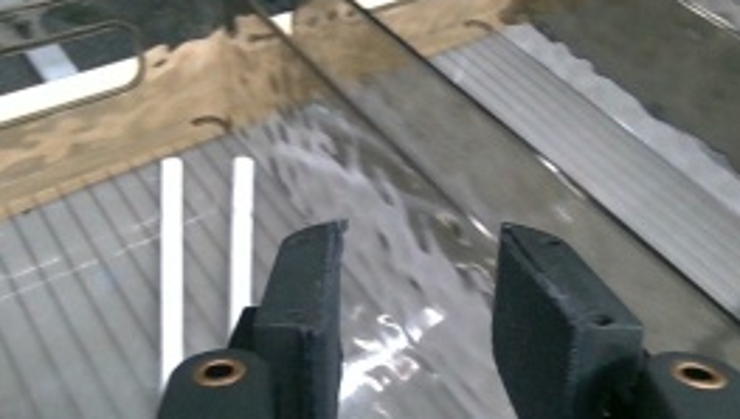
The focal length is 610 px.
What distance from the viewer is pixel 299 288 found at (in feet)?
0.267

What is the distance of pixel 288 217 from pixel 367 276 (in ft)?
0.149

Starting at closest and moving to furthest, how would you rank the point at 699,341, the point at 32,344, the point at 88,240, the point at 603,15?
the point at 699,341, the point at 32,344, the point at 88,240, the point at 603,15

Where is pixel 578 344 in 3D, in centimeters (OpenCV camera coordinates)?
(2.5, 1.6, 7.2)

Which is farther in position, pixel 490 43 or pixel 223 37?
pixel 490 43

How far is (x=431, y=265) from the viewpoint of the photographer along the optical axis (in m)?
0.203

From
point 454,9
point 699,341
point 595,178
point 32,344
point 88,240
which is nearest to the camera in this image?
point 699,341

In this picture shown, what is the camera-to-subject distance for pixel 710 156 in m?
0.321

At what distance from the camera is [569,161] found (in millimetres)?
320

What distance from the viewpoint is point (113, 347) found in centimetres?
21.1

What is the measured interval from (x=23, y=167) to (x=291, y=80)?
11.4 centimetres

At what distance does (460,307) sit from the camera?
20.0cm

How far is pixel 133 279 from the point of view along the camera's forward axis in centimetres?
22.9

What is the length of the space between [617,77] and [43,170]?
29.4 centimetres

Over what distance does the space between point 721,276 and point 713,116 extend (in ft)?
0.279

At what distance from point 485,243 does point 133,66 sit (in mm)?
161

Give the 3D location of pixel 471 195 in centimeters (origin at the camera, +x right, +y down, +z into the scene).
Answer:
(3.8, -0.5, 23.2)

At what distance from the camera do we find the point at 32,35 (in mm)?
212

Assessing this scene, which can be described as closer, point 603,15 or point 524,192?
point 524,192

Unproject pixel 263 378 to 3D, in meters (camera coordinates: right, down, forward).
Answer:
(-0.012, 0.018, 0.066)

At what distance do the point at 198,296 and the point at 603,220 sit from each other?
0.478ft

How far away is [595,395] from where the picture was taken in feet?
0.242
